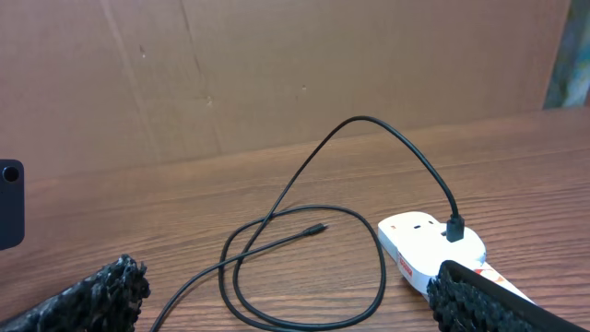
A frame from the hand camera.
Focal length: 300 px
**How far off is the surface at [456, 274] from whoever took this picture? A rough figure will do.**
approximately 83 mm

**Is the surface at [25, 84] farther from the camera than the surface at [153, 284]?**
yes

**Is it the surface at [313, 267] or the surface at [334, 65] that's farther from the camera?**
the surface at [334, 65]

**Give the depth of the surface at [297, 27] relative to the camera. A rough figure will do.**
approximately 544 mm

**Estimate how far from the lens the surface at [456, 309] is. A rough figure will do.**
approximately 83 mm

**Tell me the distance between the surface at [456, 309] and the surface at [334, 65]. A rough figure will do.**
approximately 543 mm

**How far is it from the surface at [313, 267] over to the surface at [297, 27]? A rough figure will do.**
approximately 424 mm

